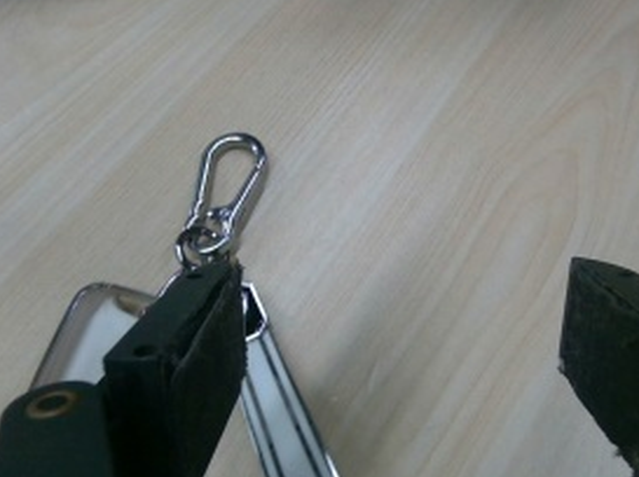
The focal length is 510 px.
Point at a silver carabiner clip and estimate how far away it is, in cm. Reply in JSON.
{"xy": [209, 237], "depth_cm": 16.0}
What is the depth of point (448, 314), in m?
0.16
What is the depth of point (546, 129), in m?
0.19
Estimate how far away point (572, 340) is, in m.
0.10
